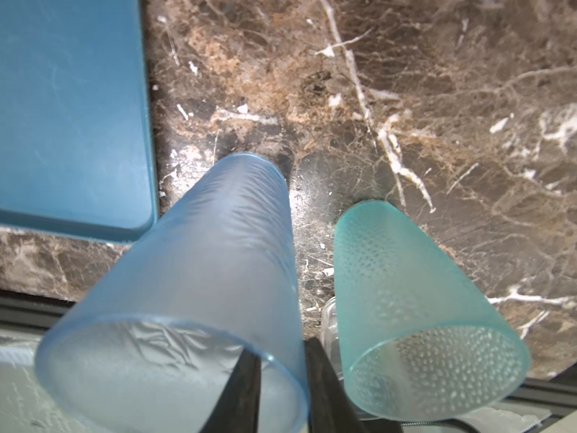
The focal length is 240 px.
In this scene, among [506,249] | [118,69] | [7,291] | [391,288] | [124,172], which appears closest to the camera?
[391,288]

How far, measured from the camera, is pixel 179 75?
15.4 centimetres

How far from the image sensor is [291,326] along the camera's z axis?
0.076 metres

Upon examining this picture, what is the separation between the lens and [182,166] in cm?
18.4

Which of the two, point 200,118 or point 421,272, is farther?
point 200,118

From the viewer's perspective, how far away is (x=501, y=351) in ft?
0.380

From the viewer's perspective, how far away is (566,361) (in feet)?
0.980

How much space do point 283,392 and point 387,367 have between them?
87mm

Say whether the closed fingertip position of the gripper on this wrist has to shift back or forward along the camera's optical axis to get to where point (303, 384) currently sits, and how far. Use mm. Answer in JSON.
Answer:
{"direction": "back", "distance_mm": 25}

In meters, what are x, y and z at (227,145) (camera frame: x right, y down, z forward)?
(-0.044, -0.048, 0.176)

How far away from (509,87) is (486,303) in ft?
0.439

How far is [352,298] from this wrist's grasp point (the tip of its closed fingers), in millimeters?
51

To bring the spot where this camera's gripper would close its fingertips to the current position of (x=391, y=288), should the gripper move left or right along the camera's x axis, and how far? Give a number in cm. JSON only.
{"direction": "right", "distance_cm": 5.1}

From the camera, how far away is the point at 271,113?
0.165 meters

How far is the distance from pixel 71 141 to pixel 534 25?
30.2 cm

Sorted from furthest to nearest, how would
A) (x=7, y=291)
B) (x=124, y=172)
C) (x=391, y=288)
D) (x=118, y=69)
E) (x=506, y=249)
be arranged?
(x=7, y=291) → (x=506, y=249) → (x=124, y=172) → (x=118, y=69) → (x=391, y=288)

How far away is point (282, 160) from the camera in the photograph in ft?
0.593

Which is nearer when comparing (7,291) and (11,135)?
(11,135)

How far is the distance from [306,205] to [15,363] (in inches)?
17.56

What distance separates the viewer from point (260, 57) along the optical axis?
14.9 centimetres

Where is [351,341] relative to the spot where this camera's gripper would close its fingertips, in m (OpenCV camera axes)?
(0.032, 0.005, 0.020)

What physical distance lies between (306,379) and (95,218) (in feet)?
0.719

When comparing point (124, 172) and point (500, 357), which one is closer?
point (500, 357)

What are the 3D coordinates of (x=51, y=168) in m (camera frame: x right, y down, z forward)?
(-0.180, -0.034, 0.180)

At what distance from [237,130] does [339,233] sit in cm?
10.4

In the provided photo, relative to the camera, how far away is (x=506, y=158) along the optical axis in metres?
0.178

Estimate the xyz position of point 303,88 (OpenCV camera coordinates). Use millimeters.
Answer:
(9, -78, 157)
